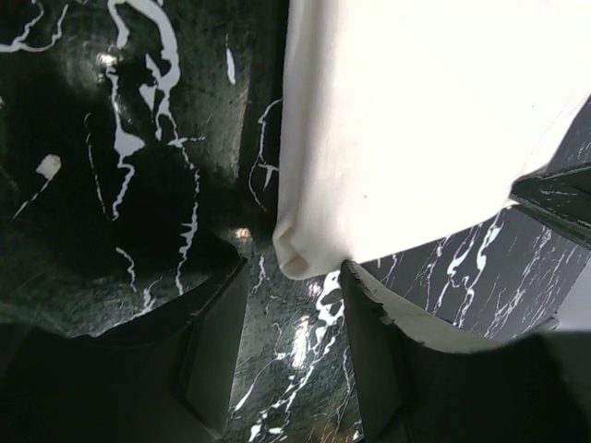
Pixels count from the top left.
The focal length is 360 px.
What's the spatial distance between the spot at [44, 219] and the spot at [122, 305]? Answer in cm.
Around 4.2 cm.

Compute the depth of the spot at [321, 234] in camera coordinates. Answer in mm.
I'd say 154 mm.

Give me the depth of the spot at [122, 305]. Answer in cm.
It's roughly 12.8 cm from the lens.

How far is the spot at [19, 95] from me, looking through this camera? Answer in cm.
Somewhere near 8.7 cm.

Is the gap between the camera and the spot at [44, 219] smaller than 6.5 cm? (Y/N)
N

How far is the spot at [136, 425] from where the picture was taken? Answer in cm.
About 5.9 cm.

